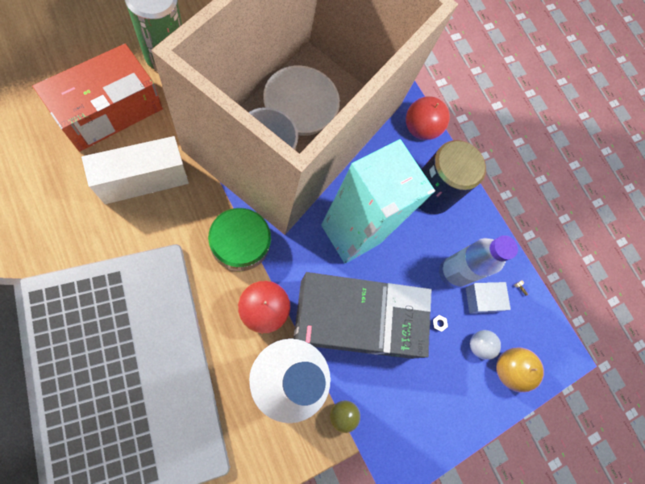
In camera coordinates, the surface at [329, 23] has a depth of 0.69 m.
Of the box at [100, 97] and the bowl at [303, 98], nearest the camera position is the box.
The surface at [372, 80] is at a depth of 0.49 m.
Relative to the camera, the bottle at [295, 381] sits at a depth of 0.31 m.
Between the can at [452, 175] and the surface at [439, 56], the one that lies farther from the camera is the surface at [439, 56].
Depth-wise, the surface at [491, 357] exceeds the surface at [28, 432] by 0.11 m.
The range from the camera to the surface at [298, 316] is 0.59 m.
